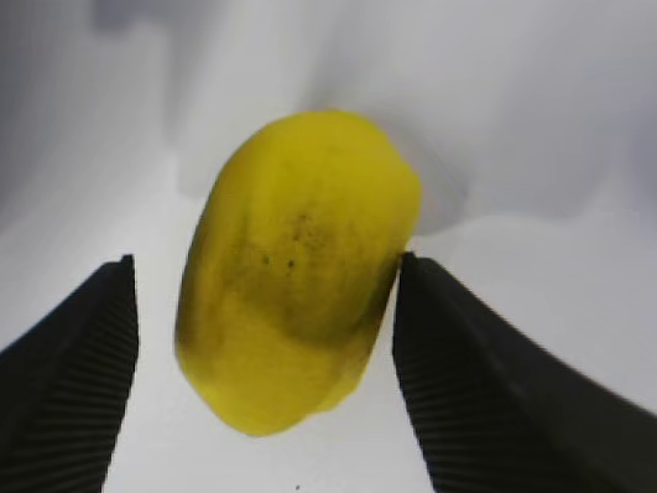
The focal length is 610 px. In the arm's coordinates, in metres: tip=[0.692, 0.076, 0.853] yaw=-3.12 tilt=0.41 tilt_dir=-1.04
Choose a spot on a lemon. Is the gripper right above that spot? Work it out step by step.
Lemon: pixel (298, 270)
Where the gripper would land: (262, 300)
Offset right in the image ≈ 0.007 m
Offset up in the image ≈ 0.008 m
Image right, in the arm's axes = (cos(yaw), sin(yaw)) = (cos(-3.12), sin(-3.12)) = (-1.000, -0.022)
Image up, in the arm's axes = (-sin(yaw), cos(yaw)) = (0.022, -1.000)
Move = offset right · image right + offset up · image up = 0.007 · (-1.000, -0.022) + 0.008 · (0.022, -1.000) = (-0.007, -0.008) m
New position = tip + move = (0.692, 0.076) + (-0.007, -0.008) = (0.685, 0.068) m
Distance to move = √((-0.007)² + (-0.008)²) = 0.011 m
Lined up (within 0.02 m)? 0.011 < 0.02, so yes
